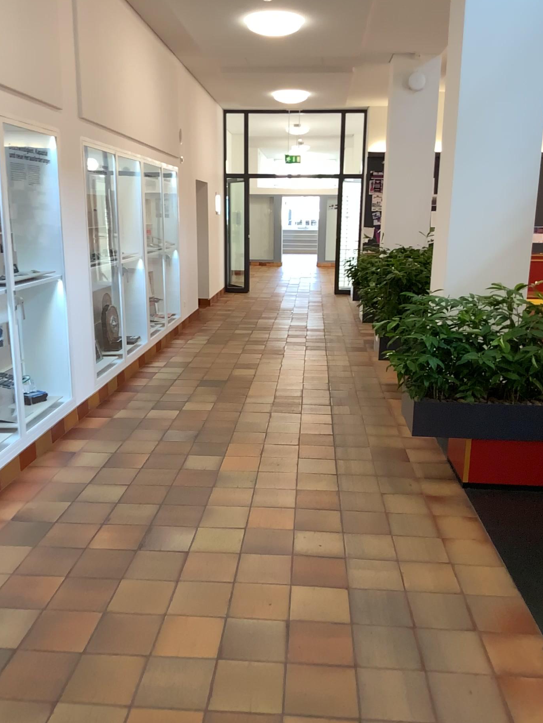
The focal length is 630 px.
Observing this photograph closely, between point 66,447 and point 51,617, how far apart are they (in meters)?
1.92

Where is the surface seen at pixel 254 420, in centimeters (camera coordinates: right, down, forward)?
(-13, 47, 495)

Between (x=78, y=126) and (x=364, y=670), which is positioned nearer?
(x=364, y=670)

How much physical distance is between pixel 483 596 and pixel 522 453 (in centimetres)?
121

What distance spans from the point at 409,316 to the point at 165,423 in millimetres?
2071

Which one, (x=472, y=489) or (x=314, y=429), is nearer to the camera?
(x=472, y=489)

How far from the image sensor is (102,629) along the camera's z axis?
2493 mm

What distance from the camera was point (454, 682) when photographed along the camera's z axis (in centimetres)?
224

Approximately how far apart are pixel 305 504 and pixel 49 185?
9.33 ft

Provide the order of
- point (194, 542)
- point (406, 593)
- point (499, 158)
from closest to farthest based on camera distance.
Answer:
point (406, 593)
point (194, 542)
point (499, 158)

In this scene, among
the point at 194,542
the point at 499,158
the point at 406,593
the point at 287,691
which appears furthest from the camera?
the point at 499,158

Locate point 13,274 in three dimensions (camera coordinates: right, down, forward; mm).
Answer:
(-1583, -531, 3866)

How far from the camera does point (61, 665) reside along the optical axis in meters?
2.29

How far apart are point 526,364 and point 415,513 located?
109 centimetres

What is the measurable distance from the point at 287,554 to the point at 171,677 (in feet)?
3.05

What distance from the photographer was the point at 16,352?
4136mm

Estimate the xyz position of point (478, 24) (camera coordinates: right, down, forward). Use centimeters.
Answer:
(135, -220, 411)

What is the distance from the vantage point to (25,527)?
3.27 metres

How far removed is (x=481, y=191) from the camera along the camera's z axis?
4.38 m

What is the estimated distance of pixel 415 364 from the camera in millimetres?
3798

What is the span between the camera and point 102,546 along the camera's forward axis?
311cm

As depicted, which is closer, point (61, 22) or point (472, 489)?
point (472, 489)

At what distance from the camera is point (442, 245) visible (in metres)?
4.52
